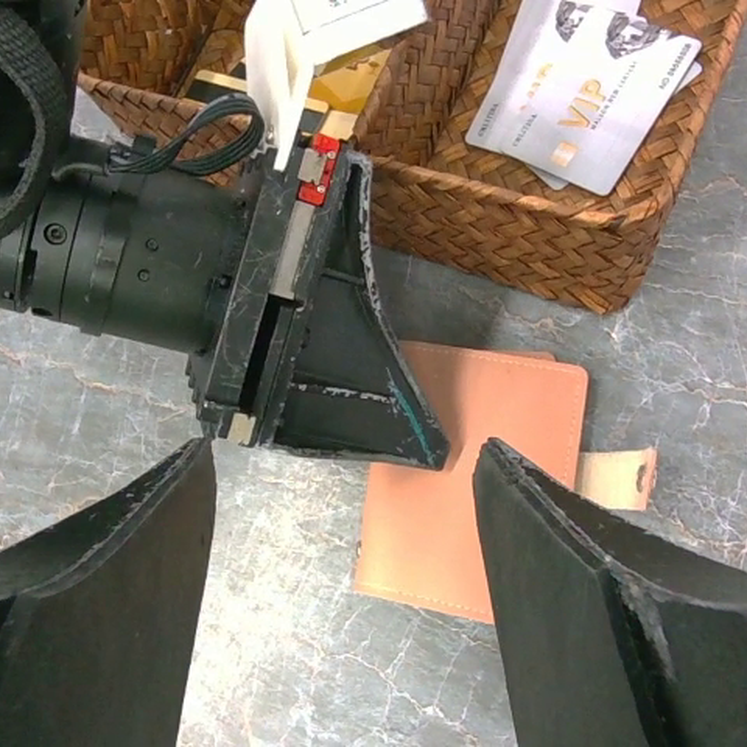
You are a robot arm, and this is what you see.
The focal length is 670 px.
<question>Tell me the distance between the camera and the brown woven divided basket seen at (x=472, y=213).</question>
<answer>~244 millimetres</answer>
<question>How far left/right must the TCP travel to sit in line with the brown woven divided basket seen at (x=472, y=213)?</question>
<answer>right: 45 millimetres</answer>
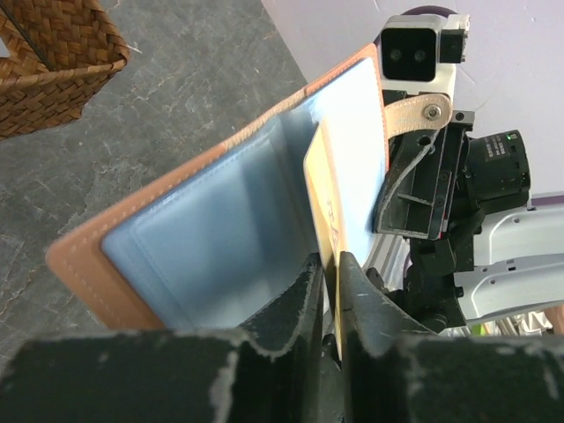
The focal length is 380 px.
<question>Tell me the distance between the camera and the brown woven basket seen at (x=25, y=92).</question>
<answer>~207 millimetres</answer>
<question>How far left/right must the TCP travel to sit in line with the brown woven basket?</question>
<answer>left: 168 millimetres</answer>
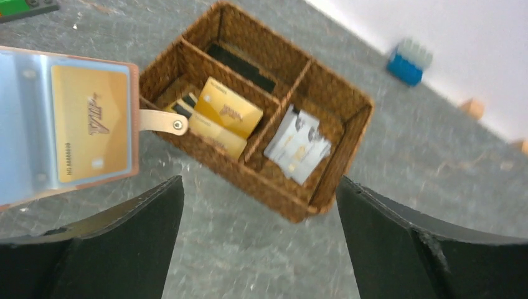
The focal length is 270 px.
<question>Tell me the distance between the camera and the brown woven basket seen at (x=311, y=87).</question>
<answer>~415 millimetres</answer>
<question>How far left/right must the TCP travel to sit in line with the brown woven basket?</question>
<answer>right: 76 millimetres</answer>
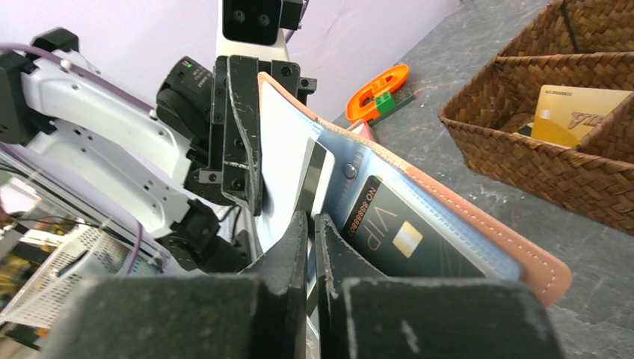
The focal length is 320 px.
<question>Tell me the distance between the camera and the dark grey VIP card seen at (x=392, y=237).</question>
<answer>~119 millimetres</answer>
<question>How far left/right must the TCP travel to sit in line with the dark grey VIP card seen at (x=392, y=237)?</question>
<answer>right: 30 millimetres</answer>
